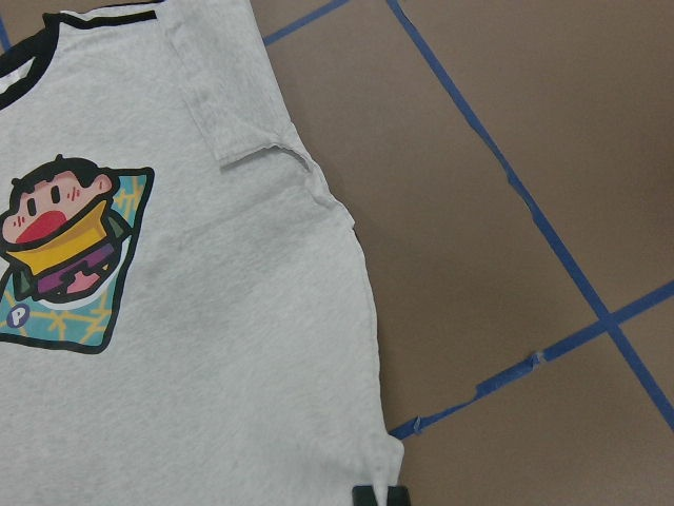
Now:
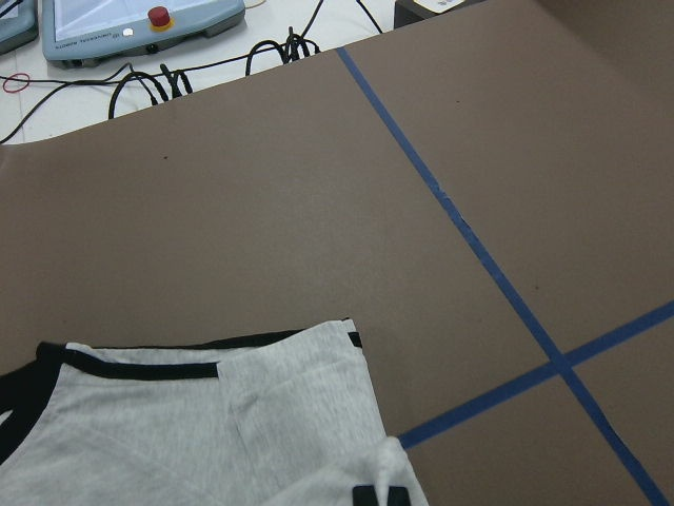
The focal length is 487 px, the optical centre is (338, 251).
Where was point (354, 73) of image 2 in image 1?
out of view
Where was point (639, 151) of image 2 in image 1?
out of view
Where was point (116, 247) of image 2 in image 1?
out of view
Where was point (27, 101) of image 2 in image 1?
out of view
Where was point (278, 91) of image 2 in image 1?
out of view
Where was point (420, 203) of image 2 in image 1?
out of view
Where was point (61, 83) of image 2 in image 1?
out of view
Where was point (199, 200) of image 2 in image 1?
out of view
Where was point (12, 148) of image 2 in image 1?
out of view
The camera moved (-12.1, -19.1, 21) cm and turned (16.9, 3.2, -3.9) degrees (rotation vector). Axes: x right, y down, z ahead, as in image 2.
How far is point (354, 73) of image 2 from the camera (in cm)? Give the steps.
In image 1: out of view, so can't triangulate
Depth by eye: about 52.3 cm
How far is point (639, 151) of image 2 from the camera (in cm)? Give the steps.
In image 1: out of view, so can't triangulate
Depth by eye: about 44.5 cm
